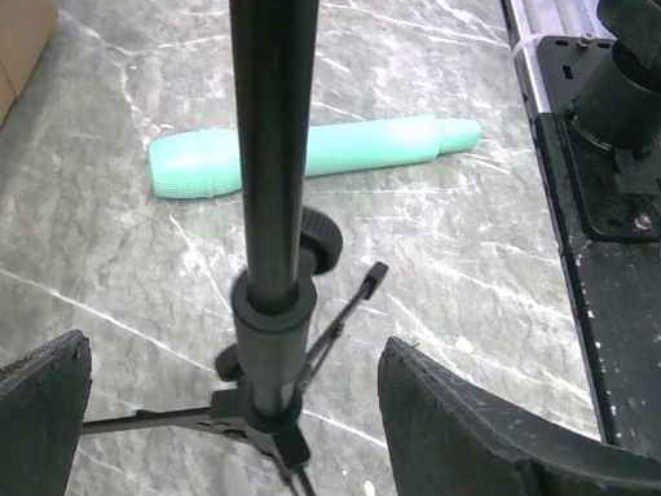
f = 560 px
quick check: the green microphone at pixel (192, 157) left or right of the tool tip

Left

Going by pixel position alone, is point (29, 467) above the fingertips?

No

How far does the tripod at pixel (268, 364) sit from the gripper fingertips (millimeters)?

11 millimeters

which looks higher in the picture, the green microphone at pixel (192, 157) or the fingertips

The green microphone at pixel (192, 157)

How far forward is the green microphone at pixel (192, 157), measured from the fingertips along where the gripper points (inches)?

8.2 inches

